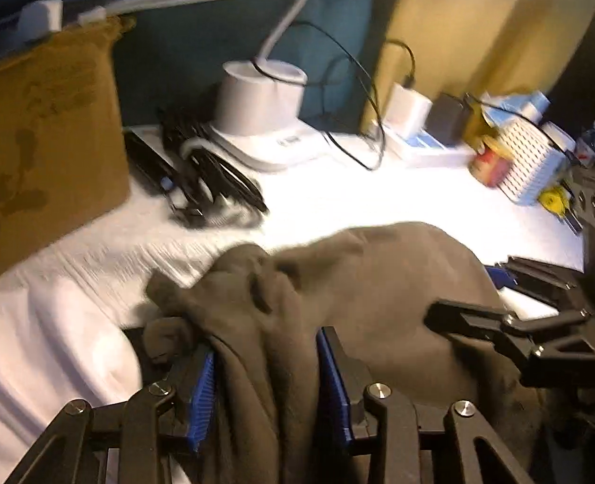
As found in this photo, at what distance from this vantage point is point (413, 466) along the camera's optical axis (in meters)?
0.046

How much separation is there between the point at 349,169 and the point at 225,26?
18.2cm

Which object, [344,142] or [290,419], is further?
[344,142]

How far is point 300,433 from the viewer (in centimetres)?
8.7

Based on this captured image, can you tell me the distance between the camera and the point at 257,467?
77mm

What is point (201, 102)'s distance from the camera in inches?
9.82

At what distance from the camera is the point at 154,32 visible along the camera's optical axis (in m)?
0.175

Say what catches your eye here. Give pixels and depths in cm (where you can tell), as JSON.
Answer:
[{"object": "dark olive garment", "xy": [391, 279], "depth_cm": 15.8}, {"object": "cardboard box", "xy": [4, 161]}, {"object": "white perforated basket", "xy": [528, 161]}]

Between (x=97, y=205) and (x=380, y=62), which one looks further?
(x=380, y=62)

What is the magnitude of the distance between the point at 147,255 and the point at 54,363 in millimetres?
87

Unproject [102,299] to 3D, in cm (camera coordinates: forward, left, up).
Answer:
(13.0, 10.6, -3.0)

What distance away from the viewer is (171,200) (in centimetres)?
18.9

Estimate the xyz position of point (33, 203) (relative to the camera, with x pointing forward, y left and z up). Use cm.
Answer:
(11.1, 14.6, 2.5)

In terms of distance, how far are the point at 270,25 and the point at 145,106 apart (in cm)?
13.9

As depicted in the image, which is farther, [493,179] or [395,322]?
[493,179]

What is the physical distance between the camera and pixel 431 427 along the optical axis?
0.063 metres

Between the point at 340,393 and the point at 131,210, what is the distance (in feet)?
0.581

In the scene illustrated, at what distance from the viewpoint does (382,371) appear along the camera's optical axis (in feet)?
0.405
